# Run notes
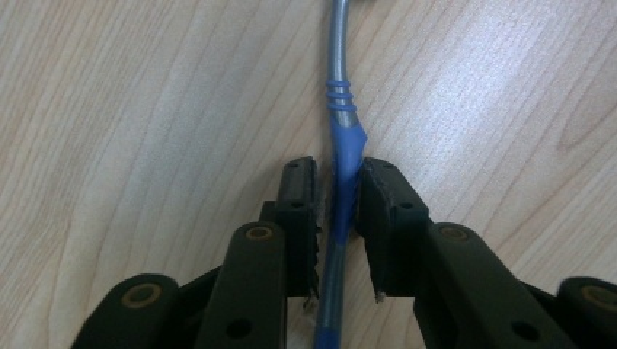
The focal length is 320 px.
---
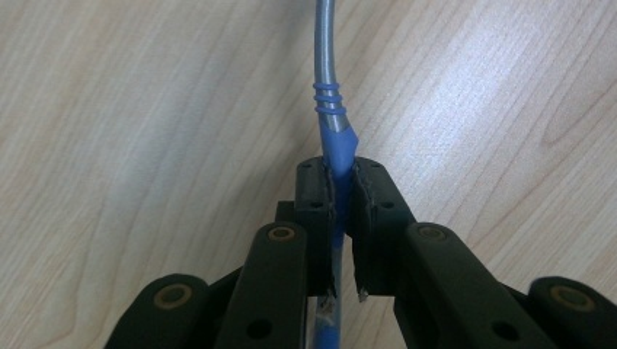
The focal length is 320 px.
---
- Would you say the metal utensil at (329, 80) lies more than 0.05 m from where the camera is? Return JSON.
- {"answer": true}
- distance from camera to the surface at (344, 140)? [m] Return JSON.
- {"answer_m": 0.092}
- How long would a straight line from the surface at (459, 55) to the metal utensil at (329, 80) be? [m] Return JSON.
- {"answer_m": 0.060}
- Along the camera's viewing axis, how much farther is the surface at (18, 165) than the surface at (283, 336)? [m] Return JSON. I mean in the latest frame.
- {"answer_m": 0.075}
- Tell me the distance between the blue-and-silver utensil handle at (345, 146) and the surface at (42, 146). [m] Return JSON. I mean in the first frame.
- {"answer_m": 0.106}
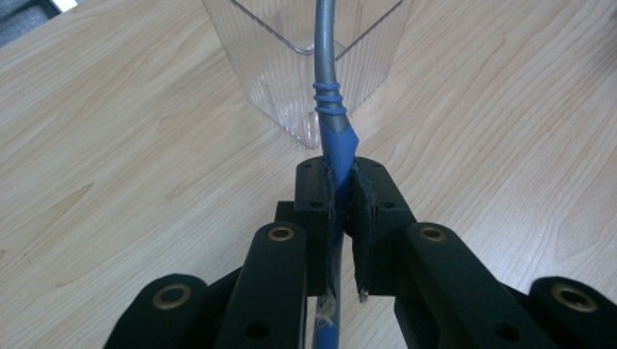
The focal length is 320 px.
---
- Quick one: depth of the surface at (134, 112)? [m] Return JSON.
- {"answer_m": 0.269}
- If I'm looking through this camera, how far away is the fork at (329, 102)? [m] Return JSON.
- {"answer_m": 0.094}
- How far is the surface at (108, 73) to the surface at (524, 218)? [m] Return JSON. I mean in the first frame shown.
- {"answer_m": 0.150}
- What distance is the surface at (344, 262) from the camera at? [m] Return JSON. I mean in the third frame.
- {"answer_m": 0.212}
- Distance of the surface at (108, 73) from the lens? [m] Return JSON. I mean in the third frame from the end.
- {"answer_m": 0.105}
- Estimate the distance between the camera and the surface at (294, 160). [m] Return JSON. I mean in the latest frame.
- {"answer_m": 0.244}
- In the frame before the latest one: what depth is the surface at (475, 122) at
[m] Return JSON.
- {"answer_m": 0.120}
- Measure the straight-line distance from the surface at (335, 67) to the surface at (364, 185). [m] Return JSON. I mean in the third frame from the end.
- {"answer_m": 0.038}
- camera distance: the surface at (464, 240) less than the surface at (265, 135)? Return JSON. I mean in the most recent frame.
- {"answer": true}
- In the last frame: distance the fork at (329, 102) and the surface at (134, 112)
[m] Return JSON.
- {"answer_m": 0.236}
